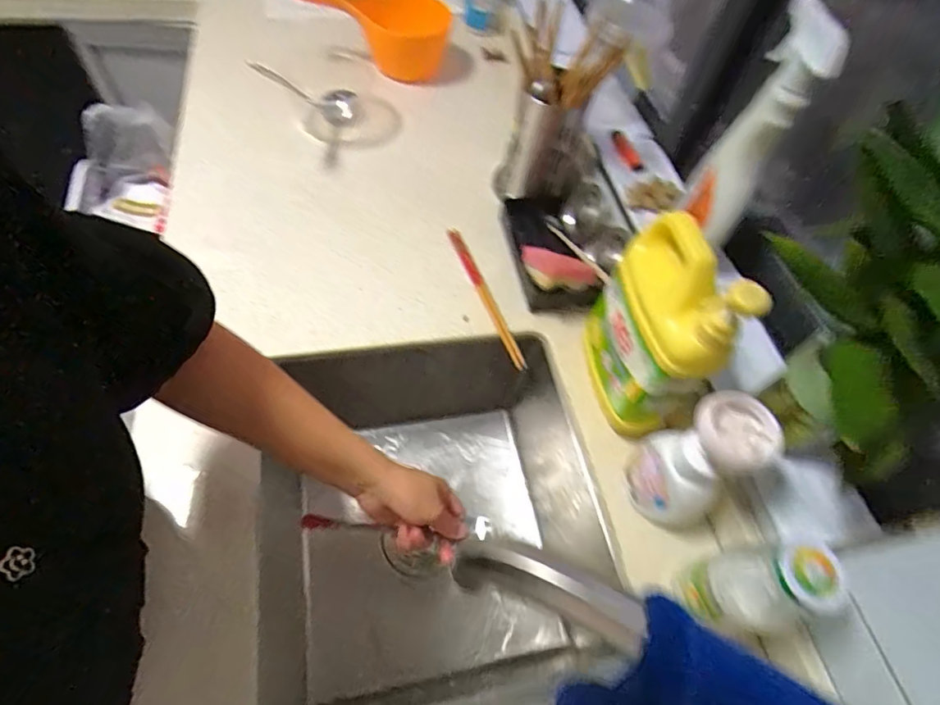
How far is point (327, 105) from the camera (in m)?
0.703
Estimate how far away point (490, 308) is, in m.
0.658
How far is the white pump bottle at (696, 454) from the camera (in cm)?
47.0
